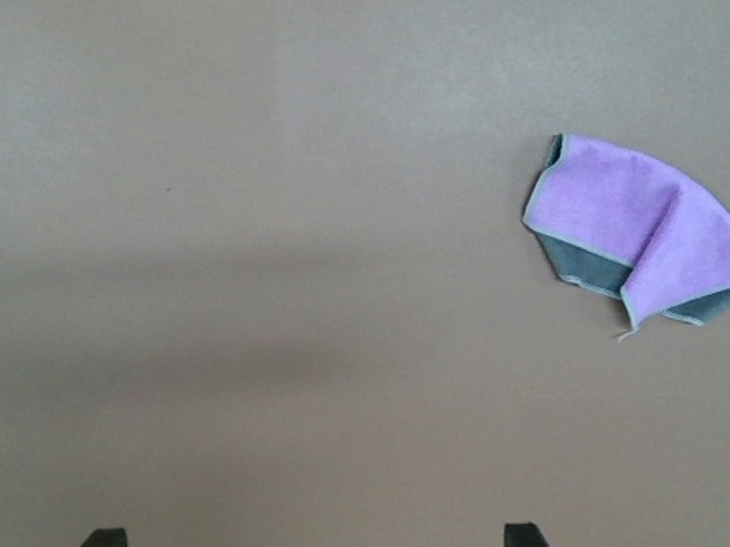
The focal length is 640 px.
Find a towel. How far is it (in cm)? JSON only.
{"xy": [627, 226], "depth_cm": 58.2}
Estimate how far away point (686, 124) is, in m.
0.57
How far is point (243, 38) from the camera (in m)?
0.57
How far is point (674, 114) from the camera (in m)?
0.56
